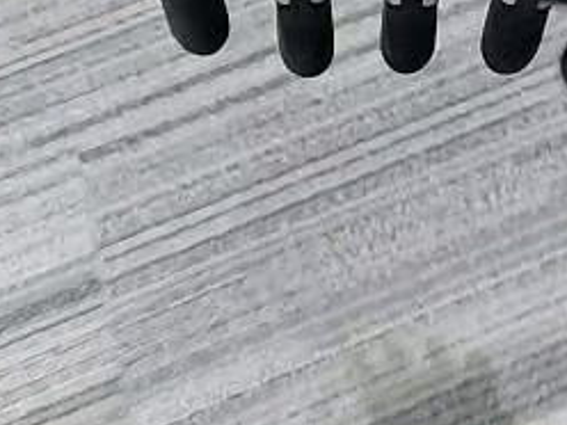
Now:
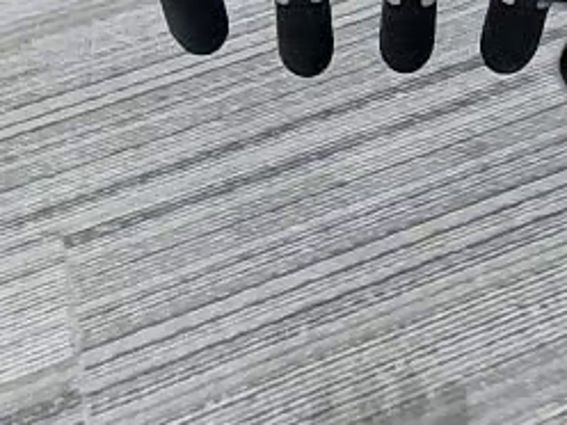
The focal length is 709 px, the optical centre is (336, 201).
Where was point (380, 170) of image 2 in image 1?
[349, 88]
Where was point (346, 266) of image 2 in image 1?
[320, 170]
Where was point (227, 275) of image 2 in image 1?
[219, 181]
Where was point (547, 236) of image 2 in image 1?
[492, 140]
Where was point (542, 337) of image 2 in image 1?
[483, 223]
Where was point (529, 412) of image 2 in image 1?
[468, 284]
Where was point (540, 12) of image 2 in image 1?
on the gripper
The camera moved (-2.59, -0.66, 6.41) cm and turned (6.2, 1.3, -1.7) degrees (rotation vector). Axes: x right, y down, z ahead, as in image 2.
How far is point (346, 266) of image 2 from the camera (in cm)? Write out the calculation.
Match in image 1: (320, 170)
Lens distortion: small
With the camera's turn undone = (320, 170) rotated by (-6.2, -1.3, 1.7) degrees = (304, 246)
Disparity in x = 304 − 346 = -42 px
Pixels from centre = 304 − 336 = -32 px
Depth = (focal length × move right − pixels from centre × move ahead) ÷ disparity = (709 × (-2.59) − (-32) × 6.41) ÷ (-42) = (-1836.31 − (-205.12)) ÷ (-42) = -1631.19 ÷ (-42) = 38.8 cm
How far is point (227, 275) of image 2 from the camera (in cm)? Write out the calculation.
Match in image 1: (219, 181)
Lens distortion: small
With the camera's turn undone = (219, 181) rotated by (-6.2, -1.3, 1.7) degrees = (202, 254)
Disparity in x = 202 − 227 = -25 px
Pixels from centre = 202 − 336 = -134 px
Depth = (focal length × move right − pixels from centre × move ahead) ÷ disparity = (709 × (-2.59) − (-134) × 6.41) ÷ (-25) = (-1836.31 − (-858.94)) ÷ (-25) = -977.37 ÷ (-25) = 39.1 cm
